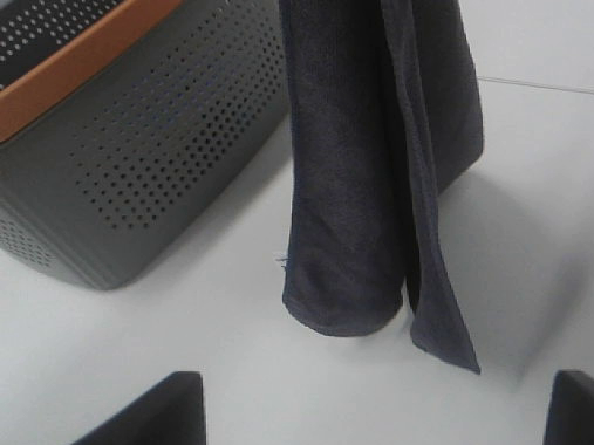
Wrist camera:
(1) Dragging the towel seen at column 420, row 123 to the left in the image: toward the centre or away from the centre?
Solution: toward the centre
(2) Suppose the image is cut in two down the middle and only the right piece is saved. Is the part of the towel seen at column 420, row 123 in the saved piece?
Solution: yes
